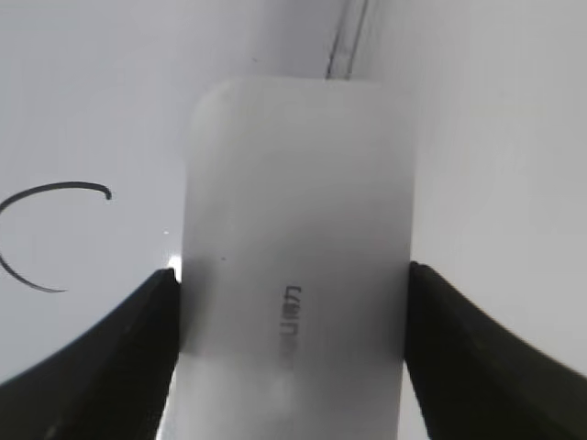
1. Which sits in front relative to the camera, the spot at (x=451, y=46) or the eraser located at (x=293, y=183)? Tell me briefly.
The eraser located at (x=293, y=183) is nearer.
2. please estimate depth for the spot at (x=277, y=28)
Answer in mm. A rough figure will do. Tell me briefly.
Roughly 271mm.
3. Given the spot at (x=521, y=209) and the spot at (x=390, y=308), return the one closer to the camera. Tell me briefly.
Pretty sure it's the spot at (x=390, y=308).
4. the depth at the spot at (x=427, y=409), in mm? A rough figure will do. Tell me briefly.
It's roughly 103mm from the lens.
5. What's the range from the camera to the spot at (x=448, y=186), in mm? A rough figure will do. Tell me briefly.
296mm, roughly.
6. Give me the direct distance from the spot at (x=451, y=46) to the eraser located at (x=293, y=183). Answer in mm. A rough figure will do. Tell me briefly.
They're about 226mm apart.
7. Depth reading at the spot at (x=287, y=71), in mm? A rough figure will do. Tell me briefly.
Depth: 274mm.
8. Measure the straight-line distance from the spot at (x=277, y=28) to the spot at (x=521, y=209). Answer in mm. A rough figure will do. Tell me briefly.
Around 198mm.
